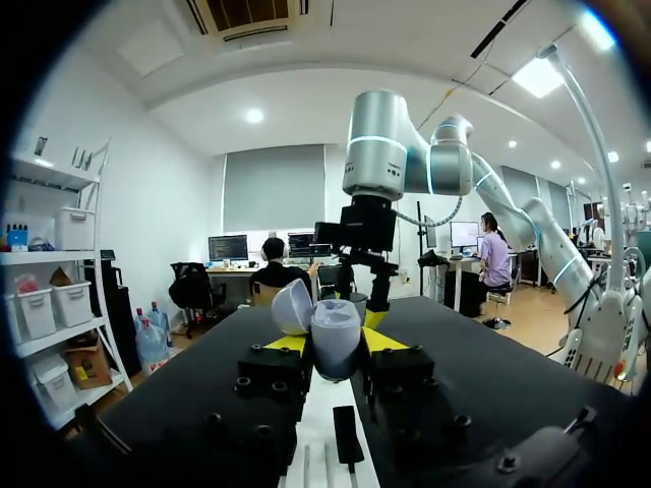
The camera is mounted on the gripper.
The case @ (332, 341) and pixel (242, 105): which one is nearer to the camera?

case @ (332, 341)

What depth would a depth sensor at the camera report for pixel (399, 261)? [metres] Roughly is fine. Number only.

3.0

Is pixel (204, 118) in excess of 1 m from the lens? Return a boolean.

True

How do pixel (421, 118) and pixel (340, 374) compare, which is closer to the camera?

pixel (340, 374)

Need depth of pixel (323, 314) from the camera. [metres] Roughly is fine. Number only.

0.1

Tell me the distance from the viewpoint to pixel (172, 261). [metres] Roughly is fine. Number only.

2.0

